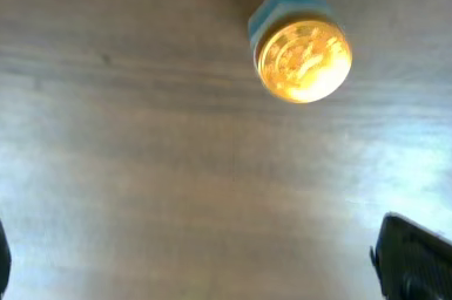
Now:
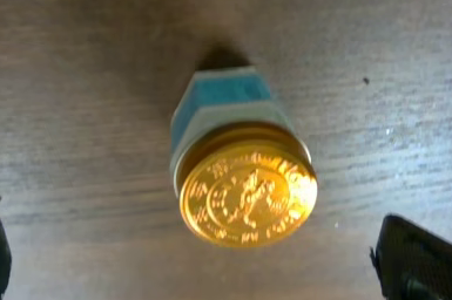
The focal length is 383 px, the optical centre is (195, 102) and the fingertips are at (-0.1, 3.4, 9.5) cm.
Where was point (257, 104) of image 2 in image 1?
[319, 7]
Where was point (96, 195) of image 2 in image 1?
[179, 72]
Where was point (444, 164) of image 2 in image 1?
[438, 102]
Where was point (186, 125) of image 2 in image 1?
[266, 16]
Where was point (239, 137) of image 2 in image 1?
[307, 17]
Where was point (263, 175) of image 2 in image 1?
[318, 45]
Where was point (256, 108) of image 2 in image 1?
[319, 8]
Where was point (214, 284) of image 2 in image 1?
[242, 166]
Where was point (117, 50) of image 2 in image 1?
out of view
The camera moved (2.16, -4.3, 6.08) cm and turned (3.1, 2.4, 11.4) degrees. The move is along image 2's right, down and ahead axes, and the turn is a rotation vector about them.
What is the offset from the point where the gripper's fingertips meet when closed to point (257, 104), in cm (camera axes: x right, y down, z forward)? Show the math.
Same point in image 1: (319, 7)
Lens distortion: small
Without the rotation = (319, 7) rotated by (-3.1, -2.4, -11.4) degrees = (282, 9)
Disparity in y = 9 - 104 = -95 px
Pixels from centre = 9 - 102 = -93 px
Depth = (focal length * move down - pixels from centre * move ahead) / disparity = (383 * (-4.3) - (-93) * 6.08) / (-95) = (-1646.9 - (-565.44)) / (-95) = -1081.46 / (-95) = 11.4 cm
Right of the camera = (x - centre x) * depth / focal length = (257 - 195) * 11.4 / 383 = 1.8 cm
Down from the camera = (y - centre y) * depth / focal length = (104 - 102) * 11.4 / 383 = 0.1 cm
From the fingertips = (right, down, depth) - fingertips = (1.8, 0.1, 11.4) - (-0.1, 3.4, 9.5) = (1.9, -3.3, 1.9) cm
Between the fingers? no
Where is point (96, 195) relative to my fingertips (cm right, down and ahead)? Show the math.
Same point in image 1: (179, 72)
Lens distortion: small
Without the rotation = (179, 72) rotated by (-3.1, -2.4, -11.4) degrees = (159, 98)
Disparity in y = 98 - 195 = -97 px
Pixels from centre = 98 - 102 = -4 px
Depth = (focal length * move down - pixels from centre * move ahead) / disparity = (383 * (-4.3) - (-4) * 6.08) / (-97) = (-1646.9 - (-24.32)) / (-97) = -1622.58 / (-97) = 16.7 cm
Right of the camera = (x - centre x) * depth / focal length = (96 - 195) * 16.7 / 383 = -4.3 cm
Down from the camera = (y - centre y) * depth / focal length = (195 - 102) * 16.7 / 383 = 4.1 cm
From the fingertips = (right, down, depth) - fingertips = (-4.3, 4.1, 16.7) - (-0.1, 3.4, 9.5) = (-4.2, 0.7, 7.2) cm
Between the fingers? no
